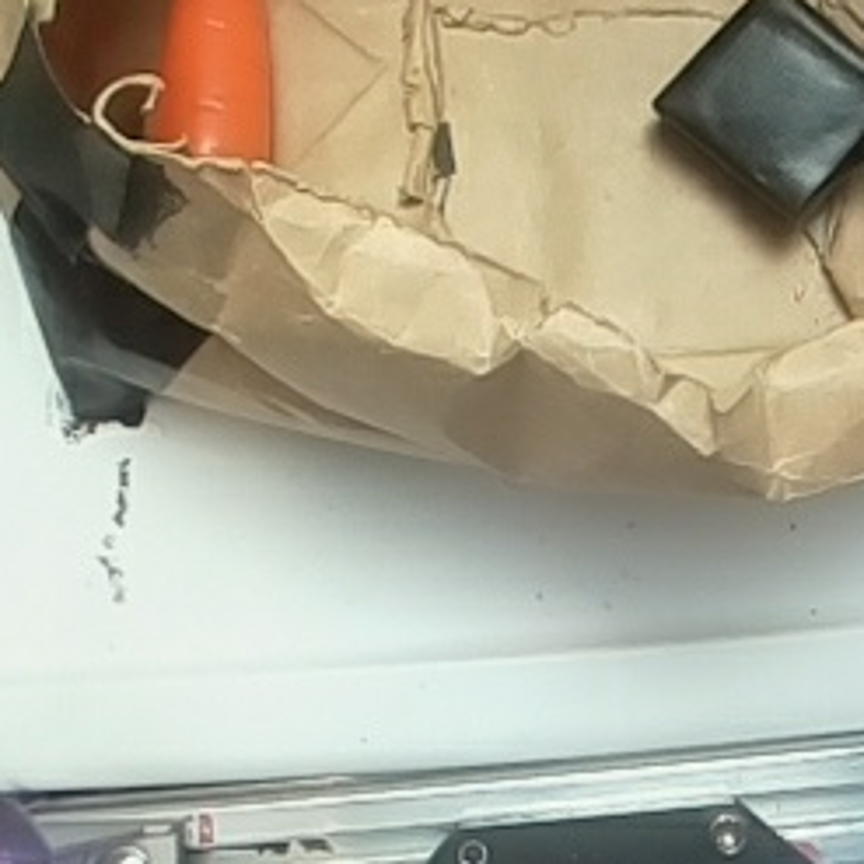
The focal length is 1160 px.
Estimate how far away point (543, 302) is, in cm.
18.0
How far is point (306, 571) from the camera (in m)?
0.294
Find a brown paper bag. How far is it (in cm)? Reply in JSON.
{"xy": [459, 313], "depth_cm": 17.9}
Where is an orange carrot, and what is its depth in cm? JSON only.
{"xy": [215, 19], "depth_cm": 28.5}
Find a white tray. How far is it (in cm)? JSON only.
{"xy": [561, 596], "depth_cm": 29.1}
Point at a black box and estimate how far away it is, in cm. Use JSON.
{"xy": [792, 99], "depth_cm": 27.3}
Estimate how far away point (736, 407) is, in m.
0.181
